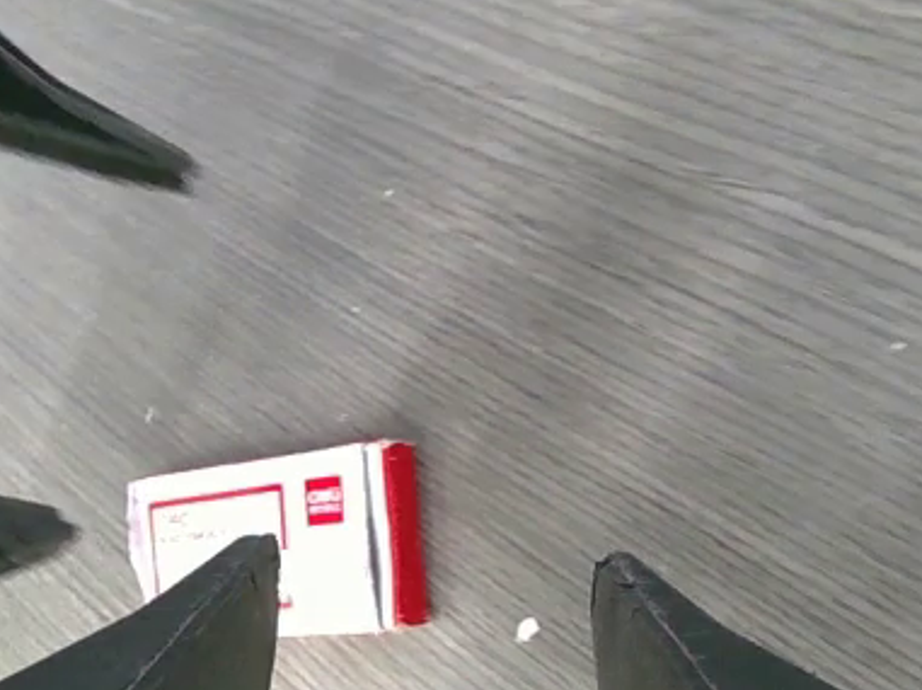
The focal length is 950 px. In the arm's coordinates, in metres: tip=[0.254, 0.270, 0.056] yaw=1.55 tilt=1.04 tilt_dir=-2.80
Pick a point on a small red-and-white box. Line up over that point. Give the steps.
Small red-and-white box: at (340, 507)
Where the gripper would land: (540, 557)
Gap right in the image ≈ -0.039 m
Gap up in the image ≈ 0.009 m
Image right, in the arm's axes = (cos(yaw), sin(yaw)) = (cos(1.55), sin(1.55)) = (0.021, 1.000)
Image up, in the arm's axes = (-sin(yaw), cos(yaw)) = (-1.000, 0.021)
Move = gap right × image right + gap up × image up = -0.039 × (0.021, 1.000) + 0.009 × (-1.000, 0.021) = (-0.010, -0.039) m
Target = tip + move = (0.254, 0.270) + (-0.010, -0.039) = (0.244, 0.231) m
Distance to move = √((-0.010)² + (-0.039)²) = 0.040 m
Already lined up (within 0.02 m)? 0.040 ≥ 0.02, so no
